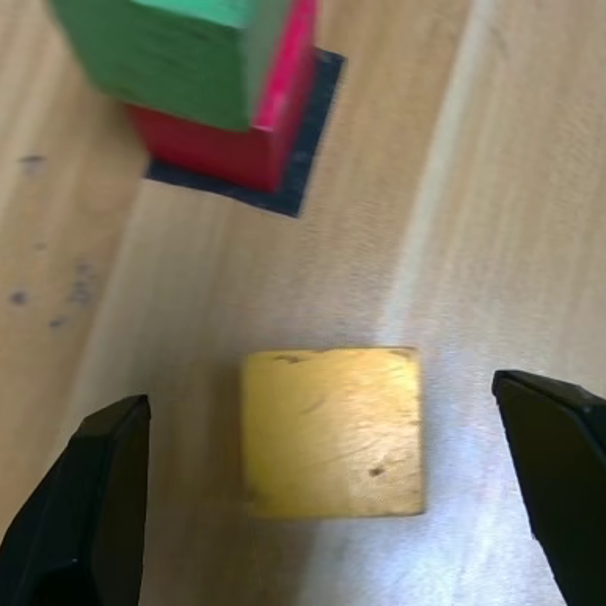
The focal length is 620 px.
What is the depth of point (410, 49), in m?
0.190
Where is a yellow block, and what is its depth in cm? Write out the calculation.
Pixel: (333, 432)
Edges: (240, 435), (424, 431)
Apparent span = √((424 - 240)² + (435 - 431)²) = 184 px
True span ≈ 4.2 cm
Distance from the camera = focal length × true span / apparent span = 620 × 4.2 / 184 = 14.2 cm
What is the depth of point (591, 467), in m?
0.089
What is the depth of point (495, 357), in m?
0.179
